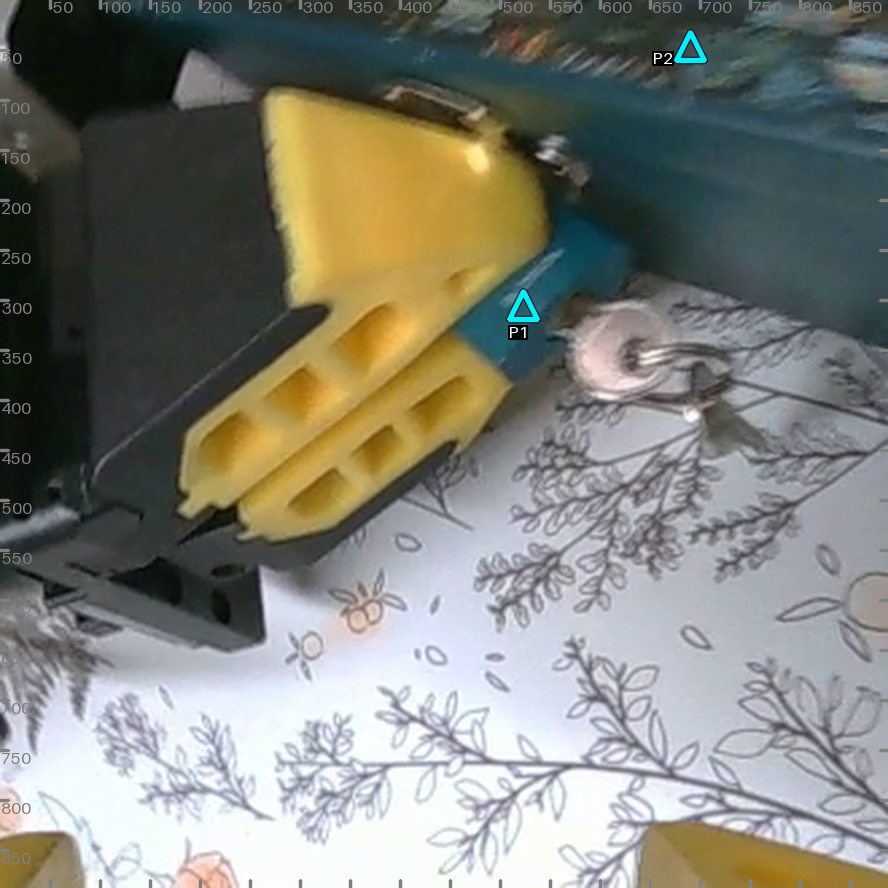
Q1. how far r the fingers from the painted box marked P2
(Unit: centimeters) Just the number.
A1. 9.0

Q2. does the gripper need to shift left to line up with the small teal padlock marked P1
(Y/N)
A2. N

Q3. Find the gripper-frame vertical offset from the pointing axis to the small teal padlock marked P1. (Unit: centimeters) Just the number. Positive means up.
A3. +3.1

